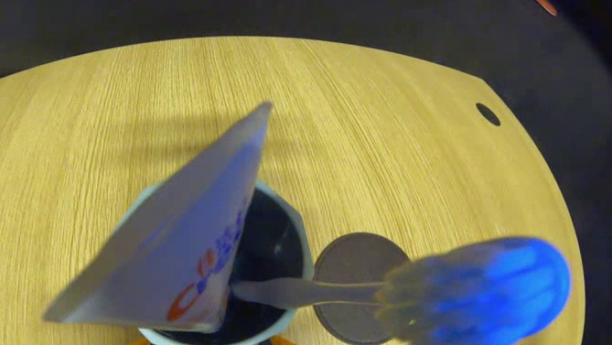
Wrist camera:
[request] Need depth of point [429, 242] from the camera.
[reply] Point [429, 242] sits about 294 mm away.
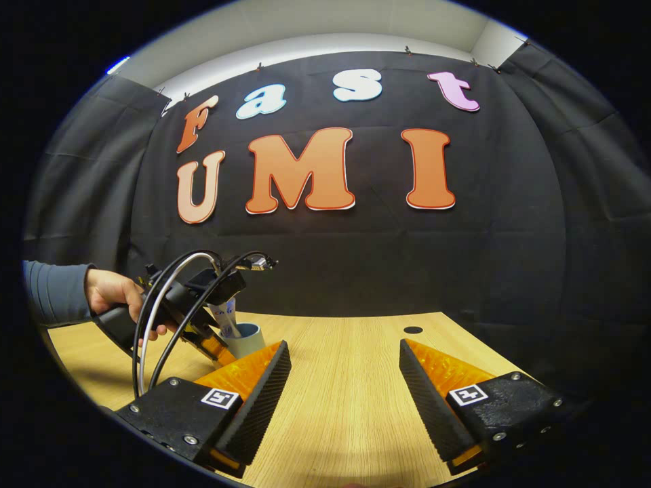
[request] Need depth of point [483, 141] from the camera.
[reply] Point [483, 141] sits about 486 mm away.
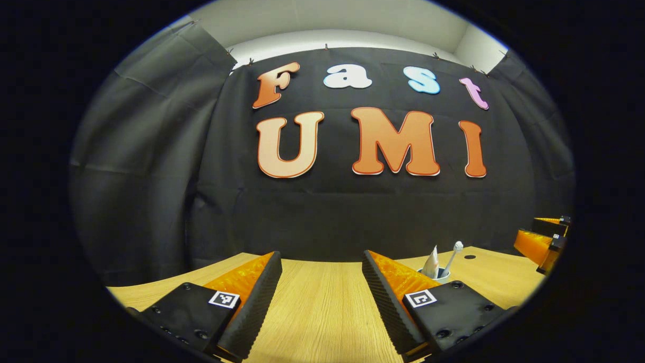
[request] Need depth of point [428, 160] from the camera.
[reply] Point [428, 160] sits about 416 mm away.
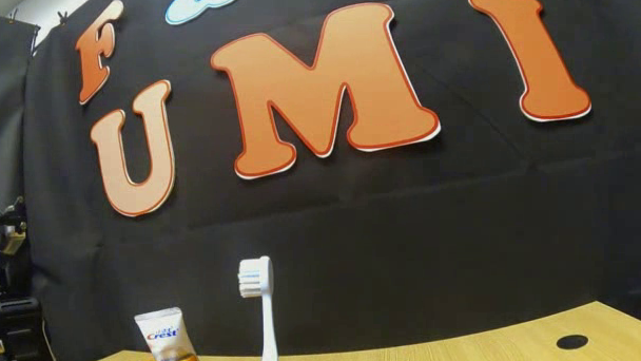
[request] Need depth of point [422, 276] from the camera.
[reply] Point [422, 276] sits about 502 mm away.
